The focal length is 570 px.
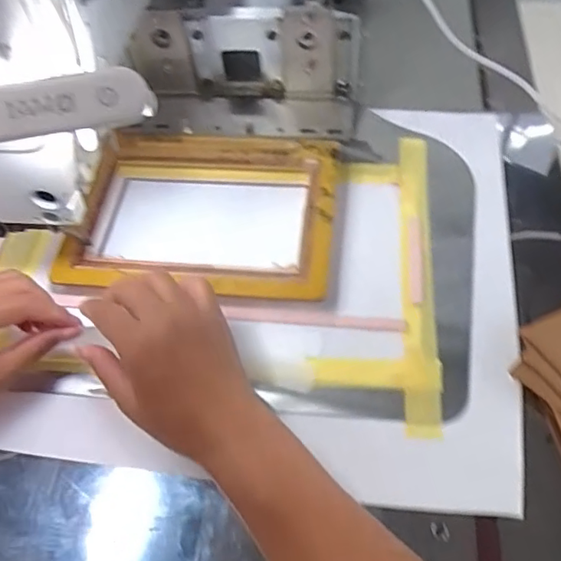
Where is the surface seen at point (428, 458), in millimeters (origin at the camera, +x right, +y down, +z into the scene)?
(99, 120, 380)

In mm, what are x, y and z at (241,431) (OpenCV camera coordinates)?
(-23, 90, 336)

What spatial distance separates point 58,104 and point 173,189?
25.6 centimetres

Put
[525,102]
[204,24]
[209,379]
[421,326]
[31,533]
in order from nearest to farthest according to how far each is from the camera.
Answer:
[209,379], [31,533], [421,326], [204,24], [525,102]

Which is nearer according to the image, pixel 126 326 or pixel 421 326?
pixel 126 326

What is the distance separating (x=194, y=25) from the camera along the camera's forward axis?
51.0 cm

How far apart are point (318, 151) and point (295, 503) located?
0.317 metres

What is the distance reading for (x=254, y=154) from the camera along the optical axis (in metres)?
0.519

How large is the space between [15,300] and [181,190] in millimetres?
215

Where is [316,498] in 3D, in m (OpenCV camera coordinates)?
(0.021, 0.125, 0.323)

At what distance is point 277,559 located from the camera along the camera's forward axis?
307 millimetres

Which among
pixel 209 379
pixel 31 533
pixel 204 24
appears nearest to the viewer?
pixel 209 379

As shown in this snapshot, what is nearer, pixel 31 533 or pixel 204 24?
pixel 31 533

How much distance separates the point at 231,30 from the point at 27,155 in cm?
24.6

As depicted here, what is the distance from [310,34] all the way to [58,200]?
0.265 meters

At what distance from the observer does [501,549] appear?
0.348m

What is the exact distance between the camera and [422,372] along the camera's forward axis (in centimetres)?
41.4

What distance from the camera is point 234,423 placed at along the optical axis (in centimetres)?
33.7

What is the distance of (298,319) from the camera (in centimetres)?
44.7

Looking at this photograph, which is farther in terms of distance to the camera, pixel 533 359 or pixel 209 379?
pixel 533 359

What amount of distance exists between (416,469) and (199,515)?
0.146 metres

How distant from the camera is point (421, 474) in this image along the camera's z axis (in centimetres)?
37.4

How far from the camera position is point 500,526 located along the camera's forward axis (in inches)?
13.98
